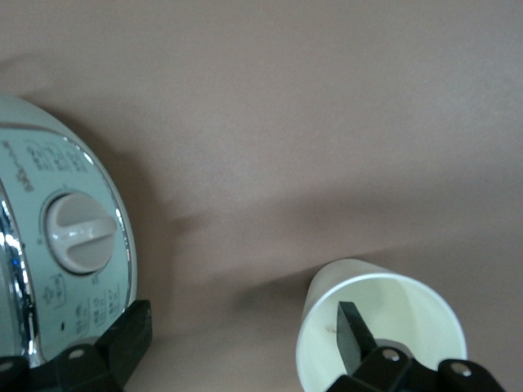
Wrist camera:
In the gripper's forward direction, the gap from the tips to the white cup at (402, 310) measures 3.6 cm.
In this image, the white cup at (402, 310) sits on the gripper's right.
